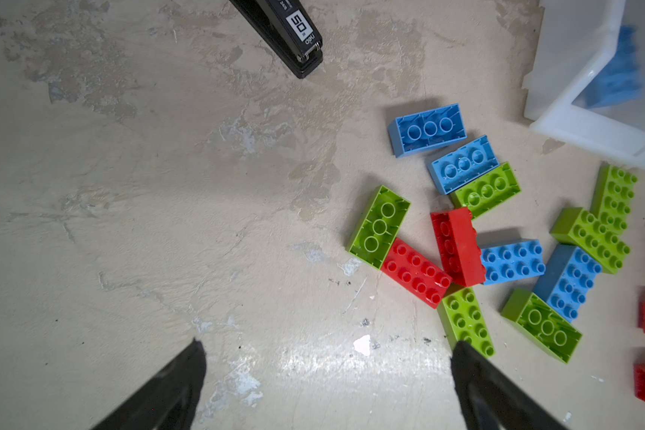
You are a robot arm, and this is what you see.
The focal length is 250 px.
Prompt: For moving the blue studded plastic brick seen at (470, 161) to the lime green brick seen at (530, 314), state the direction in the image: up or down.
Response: down

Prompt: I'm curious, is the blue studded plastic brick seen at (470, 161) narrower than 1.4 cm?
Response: no

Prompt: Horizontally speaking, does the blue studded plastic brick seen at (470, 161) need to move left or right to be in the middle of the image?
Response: left

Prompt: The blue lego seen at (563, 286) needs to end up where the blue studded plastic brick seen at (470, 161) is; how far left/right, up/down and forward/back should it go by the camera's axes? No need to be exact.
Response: 8 cm to the left; 11 cm up; 1 cm forward

